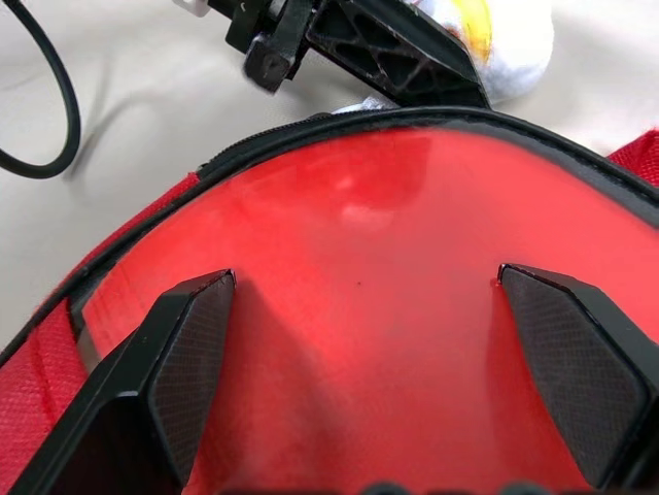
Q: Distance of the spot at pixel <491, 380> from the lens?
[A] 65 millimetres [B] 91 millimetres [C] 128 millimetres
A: [B]
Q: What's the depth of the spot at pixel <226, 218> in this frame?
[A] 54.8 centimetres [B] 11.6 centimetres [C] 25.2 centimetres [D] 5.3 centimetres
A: [B]
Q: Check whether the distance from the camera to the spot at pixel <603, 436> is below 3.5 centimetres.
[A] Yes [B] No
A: [B]
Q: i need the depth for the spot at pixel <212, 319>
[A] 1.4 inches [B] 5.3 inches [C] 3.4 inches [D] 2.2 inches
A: [C]
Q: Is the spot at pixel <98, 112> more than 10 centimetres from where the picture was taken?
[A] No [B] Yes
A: [B]
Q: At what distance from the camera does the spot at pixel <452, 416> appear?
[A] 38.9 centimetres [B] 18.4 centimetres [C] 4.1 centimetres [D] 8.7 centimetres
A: [D]
